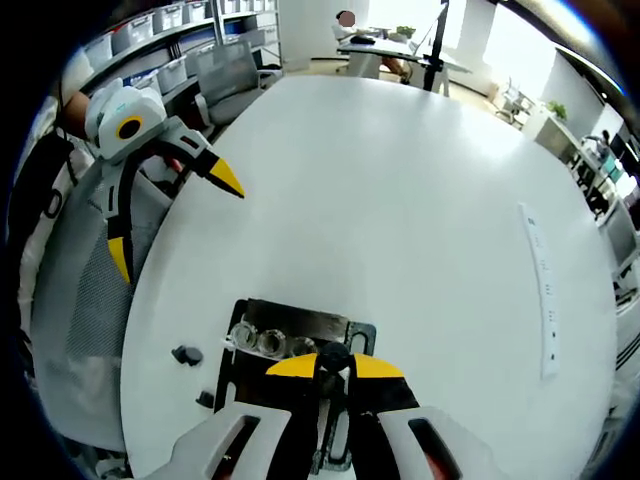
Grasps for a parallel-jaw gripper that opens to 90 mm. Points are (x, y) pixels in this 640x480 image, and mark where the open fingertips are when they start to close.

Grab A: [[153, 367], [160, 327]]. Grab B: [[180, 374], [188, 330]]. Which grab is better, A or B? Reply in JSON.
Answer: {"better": "B", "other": "misses"}

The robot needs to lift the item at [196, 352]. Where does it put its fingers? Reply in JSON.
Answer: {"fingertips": [[180, 369], [198, 340]]}

